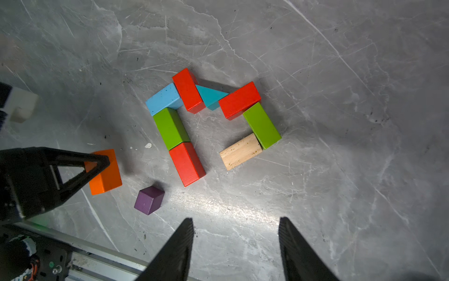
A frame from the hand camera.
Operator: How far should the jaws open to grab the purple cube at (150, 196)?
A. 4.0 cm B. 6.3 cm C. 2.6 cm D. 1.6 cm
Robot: A.
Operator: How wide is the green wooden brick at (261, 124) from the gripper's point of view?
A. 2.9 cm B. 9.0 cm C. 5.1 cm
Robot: A.
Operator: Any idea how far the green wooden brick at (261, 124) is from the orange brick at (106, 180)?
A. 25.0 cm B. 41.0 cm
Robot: A.
